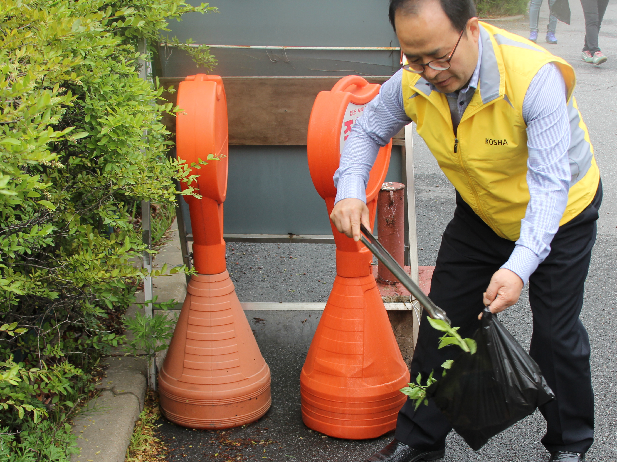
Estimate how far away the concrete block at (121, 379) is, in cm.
324.2
